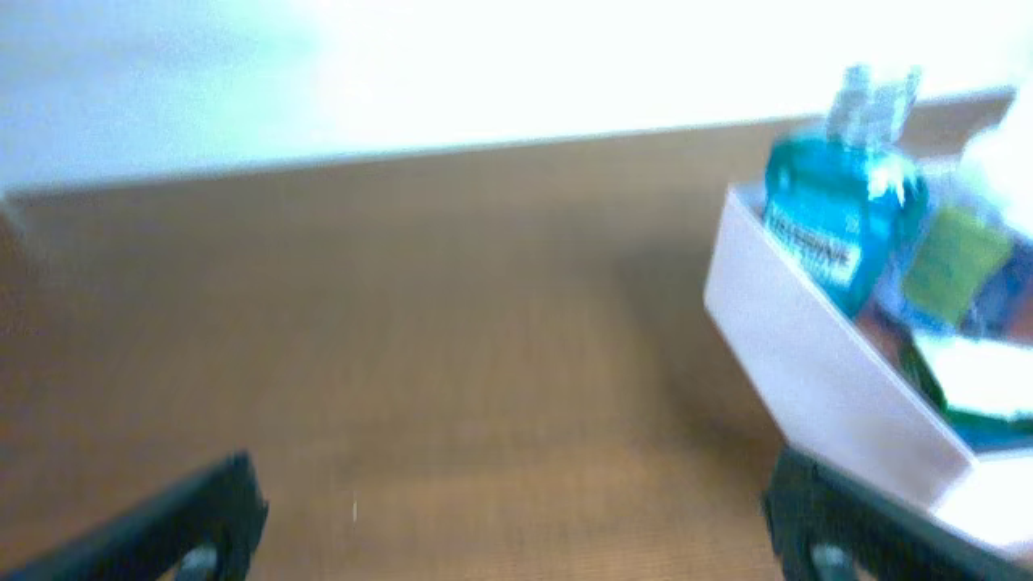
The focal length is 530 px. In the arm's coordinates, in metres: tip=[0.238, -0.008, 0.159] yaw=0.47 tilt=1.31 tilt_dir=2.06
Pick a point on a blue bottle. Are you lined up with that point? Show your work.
Blue bottle: pixel (848, 194)
Spot straight below the gripper: below the picture
Error right in the picture ≈ 0.158 m
Error up in the picture ≈ 0.172 m
Picture right, in the arm's axes = (cos(yaw), sin(yaw)) = (cos(0.47), sin(0.47)) = (0.892, 0.453)
Picture up, in the arm's axes = (-sin(yaw), cos(yaw)) = (-0.453, 0.892)
Move = error right × picture right + error up × picture up = 0.158 × (0.892, 0.453) + 0.172 × (-0.453, 0.892) = (0.063, 0.225) m
Target = tip + move = (0.238, -0.008) + (0.063, 0.225) = (0.301, 0.217) m
Distance to move = √(0.063² + 0.225²) = 0.234 m
Lined up (within 0.02 m)? 0.234 ≥ 0.02, so no
